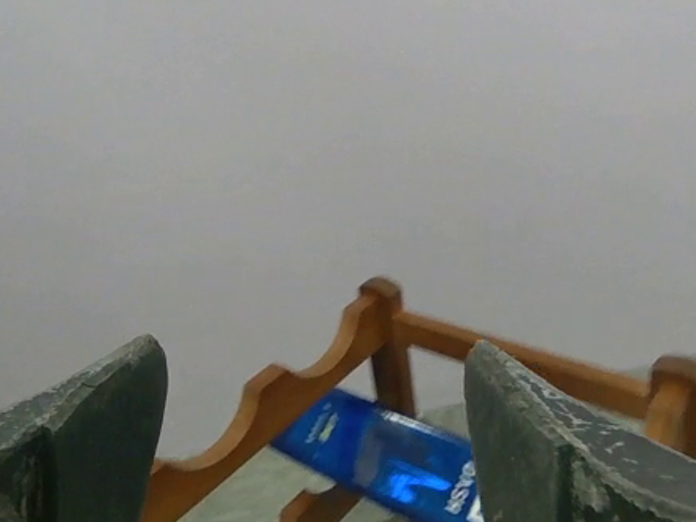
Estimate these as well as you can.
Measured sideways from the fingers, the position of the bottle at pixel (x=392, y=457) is 37 millimeters to the right.
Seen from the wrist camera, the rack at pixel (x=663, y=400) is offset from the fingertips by 170 millimeters to the right.
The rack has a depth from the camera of 349 millimeters.
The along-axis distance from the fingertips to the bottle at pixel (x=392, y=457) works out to 103 millimeters.
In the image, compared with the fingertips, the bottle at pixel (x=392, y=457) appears lower.
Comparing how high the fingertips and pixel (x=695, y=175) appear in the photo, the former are lower.
